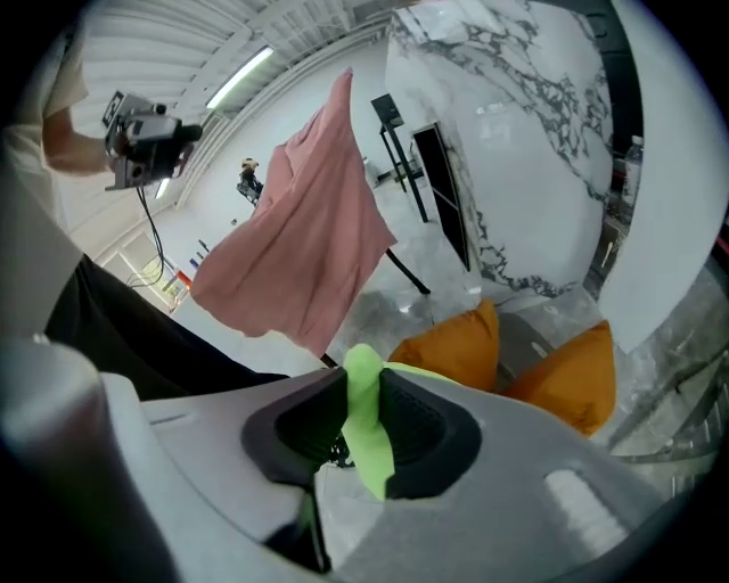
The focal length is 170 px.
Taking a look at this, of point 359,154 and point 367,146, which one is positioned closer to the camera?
point 359,154

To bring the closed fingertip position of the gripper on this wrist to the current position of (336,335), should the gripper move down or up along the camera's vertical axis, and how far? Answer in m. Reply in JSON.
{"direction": "down", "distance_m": 0.194}

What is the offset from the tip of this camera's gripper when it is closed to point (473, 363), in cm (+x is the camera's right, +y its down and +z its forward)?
(16.8, 6.4, 10.9)

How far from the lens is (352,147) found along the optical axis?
0.37 metres

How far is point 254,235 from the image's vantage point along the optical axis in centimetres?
26.5

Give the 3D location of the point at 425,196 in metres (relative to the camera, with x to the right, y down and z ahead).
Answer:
(0.595, -0.860, 1.512)

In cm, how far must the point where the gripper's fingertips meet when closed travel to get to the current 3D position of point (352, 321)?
74.2

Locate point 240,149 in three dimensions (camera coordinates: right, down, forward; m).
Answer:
(-2.606, -2.863, 2.601)

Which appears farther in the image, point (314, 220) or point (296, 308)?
point (296, 308)

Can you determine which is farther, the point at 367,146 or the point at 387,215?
the point at 367,146

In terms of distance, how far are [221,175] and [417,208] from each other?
4478 mm

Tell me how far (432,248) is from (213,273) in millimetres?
971

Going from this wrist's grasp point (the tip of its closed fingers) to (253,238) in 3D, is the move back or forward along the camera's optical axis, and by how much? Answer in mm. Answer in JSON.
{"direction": "forward", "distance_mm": 159}

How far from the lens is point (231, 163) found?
9.074 feet

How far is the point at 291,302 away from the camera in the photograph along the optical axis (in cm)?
37.1

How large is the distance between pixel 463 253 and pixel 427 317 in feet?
0.95

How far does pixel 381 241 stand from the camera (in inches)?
21.05

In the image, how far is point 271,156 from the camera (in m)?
0.70

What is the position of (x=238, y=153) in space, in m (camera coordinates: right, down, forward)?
(-2.684, -2.822, 2.643)

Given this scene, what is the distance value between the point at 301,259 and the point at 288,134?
12.514ft

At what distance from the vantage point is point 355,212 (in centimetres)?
42.7

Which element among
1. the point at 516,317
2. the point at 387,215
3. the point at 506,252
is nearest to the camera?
the point at 516,317

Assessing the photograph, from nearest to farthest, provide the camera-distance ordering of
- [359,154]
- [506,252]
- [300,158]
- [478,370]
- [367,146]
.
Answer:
[478,370] < [506,252] < [359,154] < [300,158] < [367,146]

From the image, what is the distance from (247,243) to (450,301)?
695 mm

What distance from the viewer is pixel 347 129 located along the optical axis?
334 millimetres

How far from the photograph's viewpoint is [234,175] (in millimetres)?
2962

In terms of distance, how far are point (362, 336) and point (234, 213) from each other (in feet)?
15.76
